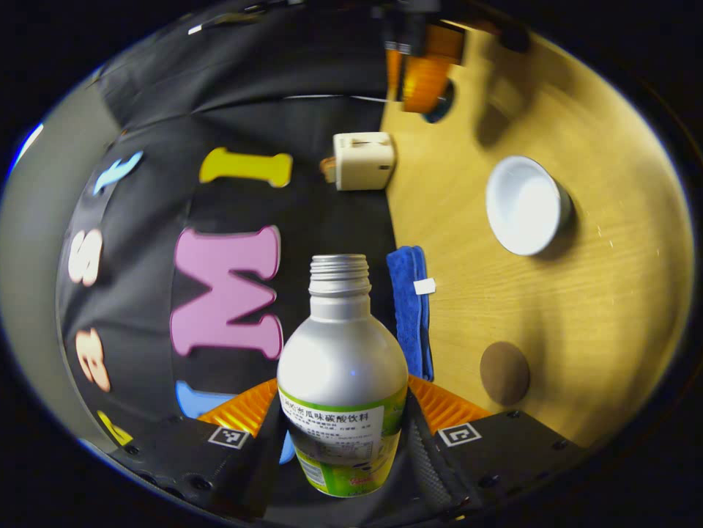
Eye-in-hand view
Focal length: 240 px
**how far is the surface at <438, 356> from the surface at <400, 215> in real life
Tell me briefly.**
About 43.9 centimeters.

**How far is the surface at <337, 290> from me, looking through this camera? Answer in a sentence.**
The depth is 9.1 centimeters.

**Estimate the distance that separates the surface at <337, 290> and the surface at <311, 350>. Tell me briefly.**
Roughly 2.9 centimeters in a straight line.

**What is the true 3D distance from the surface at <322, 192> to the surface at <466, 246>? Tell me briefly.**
About 50.3 centimeters, straight-line.

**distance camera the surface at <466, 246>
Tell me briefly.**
Somewhere near 34.5 centimeters.

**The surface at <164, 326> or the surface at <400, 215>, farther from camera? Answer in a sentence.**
That would be the surface at <400, 215>.

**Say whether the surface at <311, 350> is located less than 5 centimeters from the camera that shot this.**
no

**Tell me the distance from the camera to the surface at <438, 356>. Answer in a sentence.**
It's 43.3 centimeters away.

